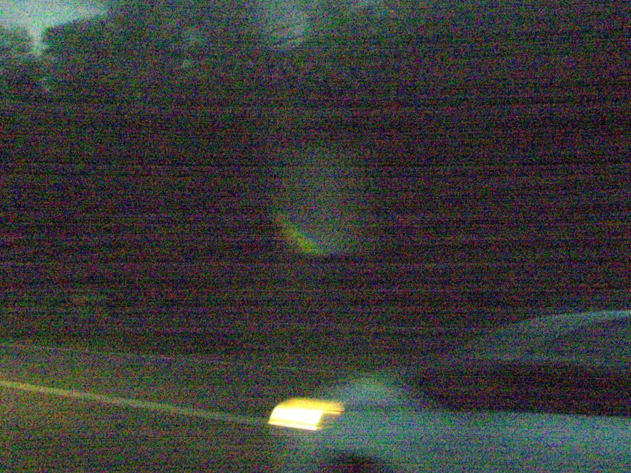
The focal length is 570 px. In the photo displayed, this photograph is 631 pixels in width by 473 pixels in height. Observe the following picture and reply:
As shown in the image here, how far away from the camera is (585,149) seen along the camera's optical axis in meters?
13.0

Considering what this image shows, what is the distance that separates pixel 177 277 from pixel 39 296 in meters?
5.26

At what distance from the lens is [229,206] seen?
1892cm

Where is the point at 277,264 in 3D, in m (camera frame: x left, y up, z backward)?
(1.15, -0.85, -17.19)

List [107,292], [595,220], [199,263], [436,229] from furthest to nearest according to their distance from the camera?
[107,292] → [199,263] → [436,229] → [595,220]

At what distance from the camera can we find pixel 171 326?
534 inches

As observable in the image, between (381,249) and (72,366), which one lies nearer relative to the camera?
(72,366)

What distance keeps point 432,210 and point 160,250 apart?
1025 centimetres

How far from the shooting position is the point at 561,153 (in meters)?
13.3

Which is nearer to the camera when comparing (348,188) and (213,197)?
(348,188)

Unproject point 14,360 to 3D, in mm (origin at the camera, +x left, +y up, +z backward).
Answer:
(6316, -2510, -11823)

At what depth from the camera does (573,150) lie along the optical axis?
13.2 m

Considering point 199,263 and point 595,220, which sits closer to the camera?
point 595,220

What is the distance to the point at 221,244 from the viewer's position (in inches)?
740

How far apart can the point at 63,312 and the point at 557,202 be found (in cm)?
1518

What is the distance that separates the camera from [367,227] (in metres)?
15.8

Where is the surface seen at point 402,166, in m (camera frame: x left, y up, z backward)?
(-2.37, 1.80, -15.51)

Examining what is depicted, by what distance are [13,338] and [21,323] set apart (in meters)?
2.21

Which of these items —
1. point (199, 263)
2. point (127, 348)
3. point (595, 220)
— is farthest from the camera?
point (199, 263)

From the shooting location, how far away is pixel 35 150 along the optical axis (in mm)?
26766

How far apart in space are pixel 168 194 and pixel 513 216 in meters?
12.0

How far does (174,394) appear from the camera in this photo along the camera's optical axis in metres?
7.85

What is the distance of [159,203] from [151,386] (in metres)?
13.1
